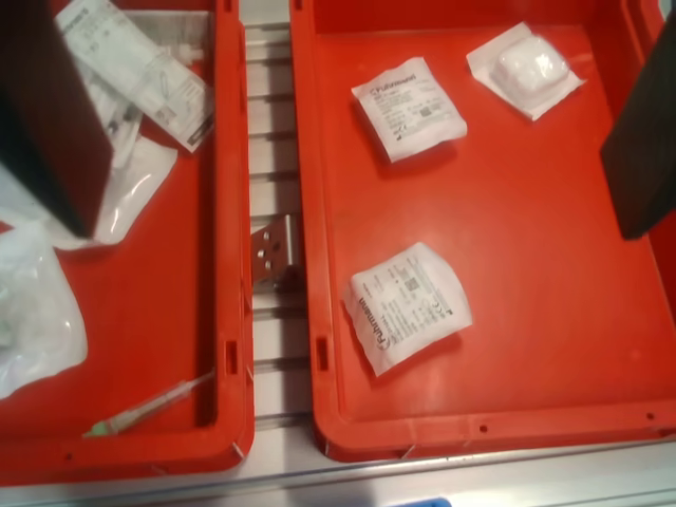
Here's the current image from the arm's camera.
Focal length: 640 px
| the point at (338,104)–the metal bracket at (275,251) distance | 6 in |
| more remote of the twin red tray at (127,450) and the green-tipped syringe at (149,408) | The green-tipped syringe |
| the metal bracket at (275,251) range from camera | 19 in |
| real distance the red box at (487,428) to the green-tipped syringe at (149,408) | 9 in |
| distance between the point at (331,184) and the point at (244,155) | 3 in |
| closer to camera (the red box at (487,428) vs the point at (656,330)) | The red box at (487,428) |
| nearer the camera, the point at (338,104) or the point at (380,397) | The point at (380,397) |
